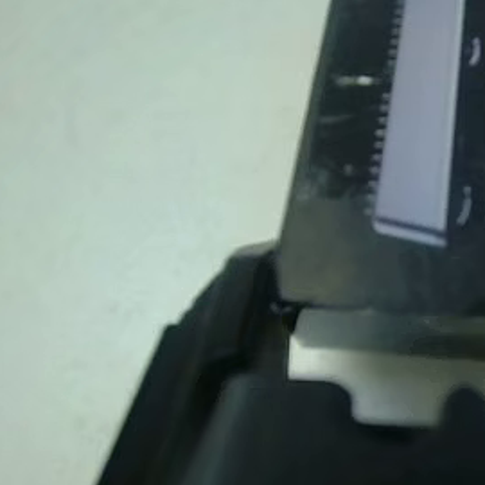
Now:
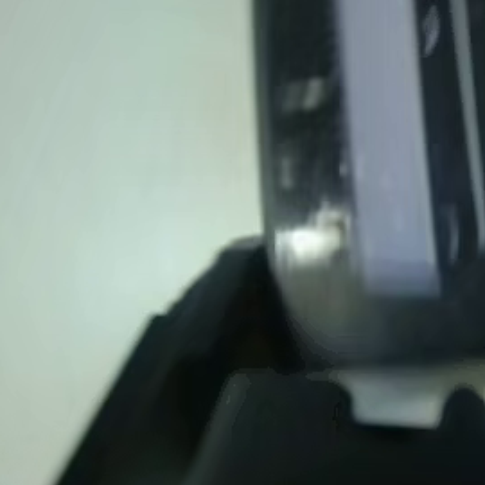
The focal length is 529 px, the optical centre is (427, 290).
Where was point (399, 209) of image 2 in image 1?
[414, 175]
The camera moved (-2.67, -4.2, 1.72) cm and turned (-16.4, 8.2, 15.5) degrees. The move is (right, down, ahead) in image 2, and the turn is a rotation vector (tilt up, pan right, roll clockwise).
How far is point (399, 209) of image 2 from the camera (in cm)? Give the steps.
Match in image 1: (414, 175)
Lens distortion: small
Without the rotation = (414, 175) rotated by (16.4, -8.2, -15.5) degrees = (275, 19)
Shift in y = 19 - 209 = -190 px
Pixels from centre = 19 - 290 = -271 px
Depth = (focal length · move down - pixels from centre · move ahead) / shift = (529 · (-4.2) - (-271) · 1.72) / (-190) = (-2221.8 - (-466.12)) / (-190) = -1755.68 / (-190) = 9.2 cm
